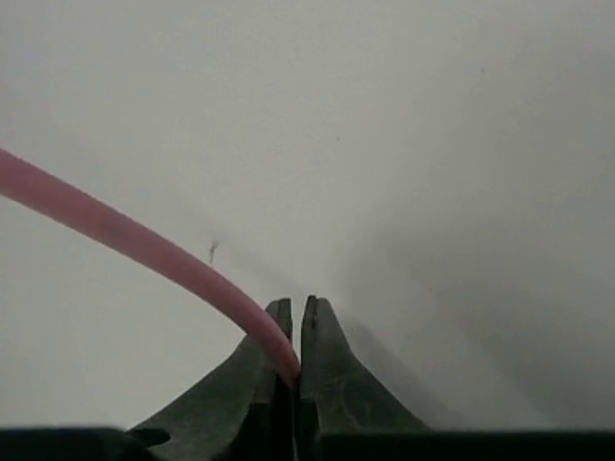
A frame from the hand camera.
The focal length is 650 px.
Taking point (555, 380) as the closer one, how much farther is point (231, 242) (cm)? 6.7 centimeters
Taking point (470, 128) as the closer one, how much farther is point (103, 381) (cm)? 7.7 centimeters
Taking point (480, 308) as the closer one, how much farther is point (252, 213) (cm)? 5.0 centimeters
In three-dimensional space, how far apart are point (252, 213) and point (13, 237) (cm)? 14.3 centimeters
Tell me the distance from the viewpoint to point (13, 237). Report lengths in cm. 28.4 centimeters
